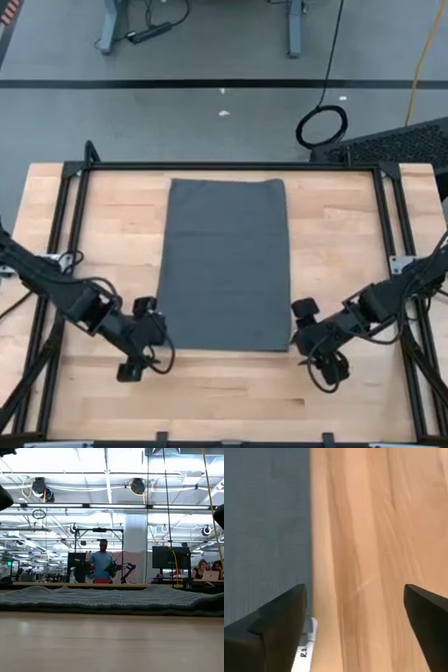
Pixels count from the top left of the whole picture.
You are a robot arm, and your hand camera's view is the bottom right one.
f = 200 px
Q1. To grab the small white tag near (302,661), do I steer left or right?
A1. left

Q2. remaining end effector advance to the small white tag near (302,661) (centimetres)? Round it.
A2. 4 cm

